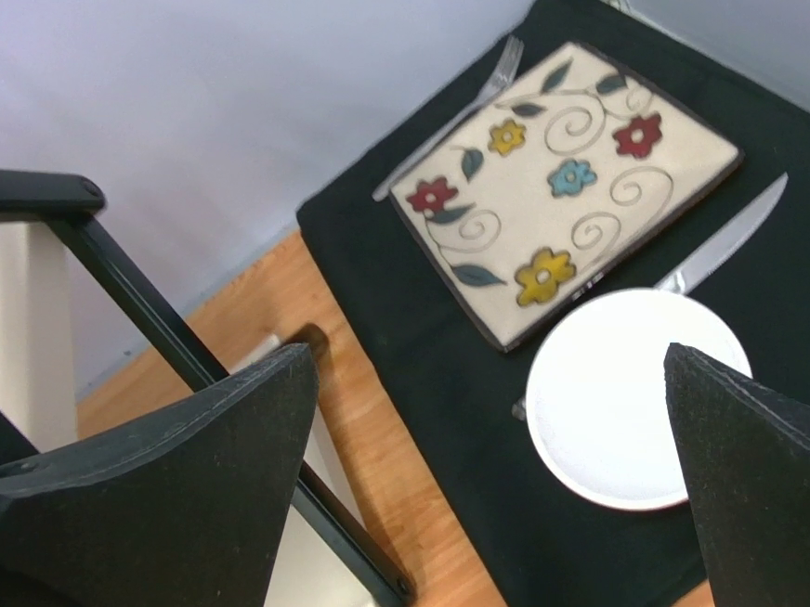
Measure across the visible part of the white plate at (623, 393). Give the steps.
Real span ≈ 12.0 cm
Edge pixels: (576, 493), (681, 293)
Span in the image = √((681 - 576)² + (493 - 293)²) = 226 px
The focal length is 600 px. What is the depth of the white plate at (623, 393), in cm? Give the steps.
Distance = focal length · real span / span in the image = 600 · 12.0 / 226 = 31.9 cm
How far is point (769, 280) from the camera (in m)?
0.36
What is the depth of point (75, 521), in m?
0.07
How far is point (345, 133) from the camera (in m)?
0.58
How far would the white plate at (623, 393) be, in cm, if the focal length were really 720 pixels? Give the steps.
Distance = focal length · real span / span in the image = 720 · 12.0 / 226 = 38.2 cm
